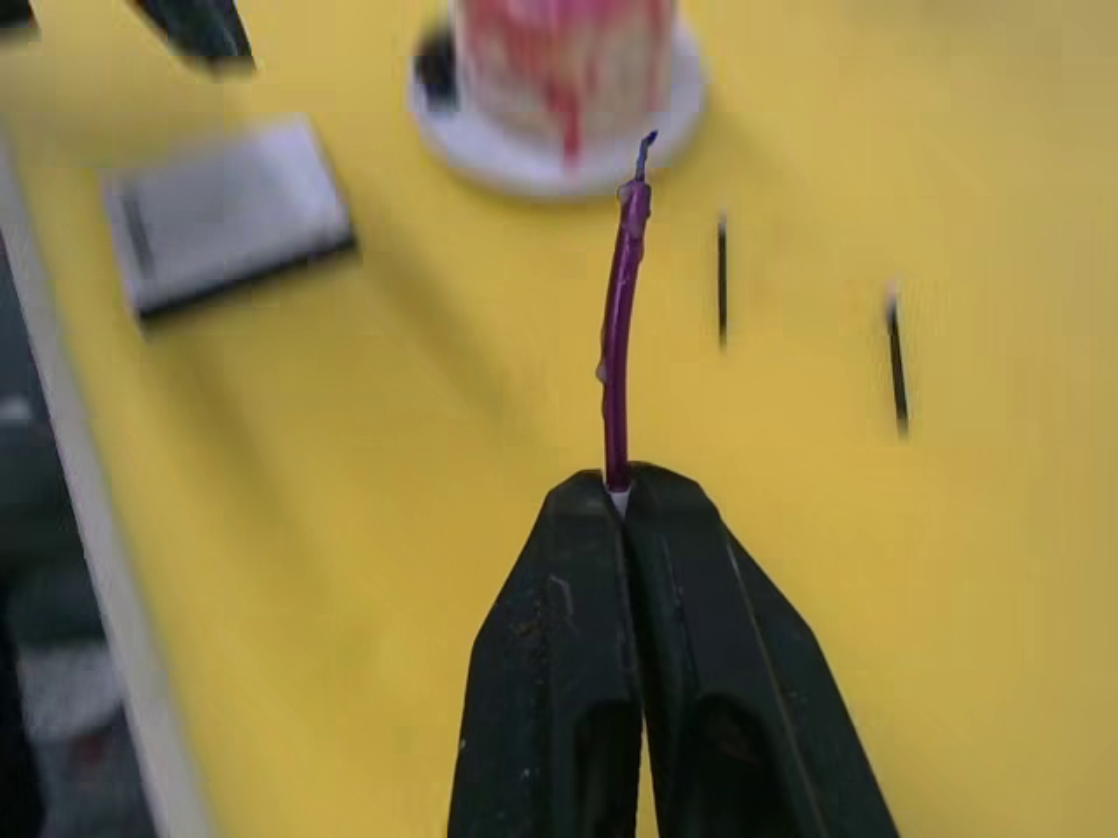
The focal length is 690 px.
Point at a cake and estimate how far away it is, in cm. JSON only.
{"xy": [572, 74], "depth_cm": 22.6}
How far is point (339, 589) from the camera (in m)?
0.212
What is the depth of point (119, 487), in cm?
22.8
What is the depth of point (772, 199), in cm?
27.0
